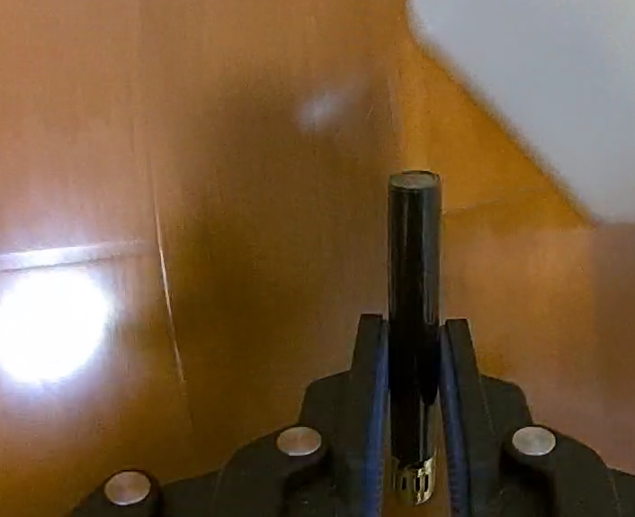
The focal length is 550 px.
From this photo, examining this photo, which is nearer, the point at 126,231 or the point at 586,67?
the point at 586,67

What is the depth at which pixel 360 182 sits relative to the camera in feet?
0.90

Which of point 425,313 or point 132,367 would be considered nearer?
point 425,313

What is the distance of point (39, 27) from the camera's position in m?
0.23

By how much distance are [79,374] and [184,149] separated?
11.9 cm

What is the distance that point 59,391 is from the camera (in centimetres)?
23.9

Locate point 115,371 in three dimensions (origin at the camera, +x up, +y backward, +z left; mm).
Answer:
(-55, -246, 97)

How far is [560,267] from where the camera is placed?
0.32m

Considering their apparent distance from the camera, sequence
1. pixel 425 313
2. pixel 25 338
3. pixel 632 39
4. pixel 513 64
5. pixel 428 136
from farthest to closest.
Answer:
pixel 428 136 > pixel 25 338 > pixel 513 64 > pixel 632 39 > pixel 425 313

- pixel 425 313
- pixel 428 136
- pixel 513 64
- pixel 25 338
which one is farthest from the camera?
pixel 428 136

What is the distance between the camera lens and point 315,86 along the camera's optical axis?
10.55 inches

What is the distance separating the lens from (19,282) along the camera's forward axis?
0.762 ft

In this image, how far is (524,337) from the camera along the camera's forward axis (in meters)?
0.31

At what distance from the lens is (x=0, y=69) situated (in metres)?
0.23

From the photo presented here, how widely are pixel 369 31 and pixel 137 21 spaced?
0.12 meters

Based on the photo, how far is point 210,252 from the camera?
0.26 meters

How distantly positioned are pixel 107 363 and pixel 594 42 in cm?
24.3

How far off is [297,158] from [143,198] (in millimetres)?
78

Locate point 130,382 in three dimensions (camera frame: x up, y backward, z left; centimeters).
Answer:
(-6.0, -24.9, 9.0)

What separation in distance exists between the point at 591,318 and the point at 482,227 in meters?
0.11

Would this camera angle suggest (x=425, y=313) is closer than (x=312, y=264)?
Yes

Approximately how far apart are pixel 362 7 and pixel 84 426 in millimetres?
257

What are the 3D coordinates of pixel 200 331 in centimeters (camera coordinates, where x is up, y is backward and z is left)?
(-3.5, -25.7, 5.6)
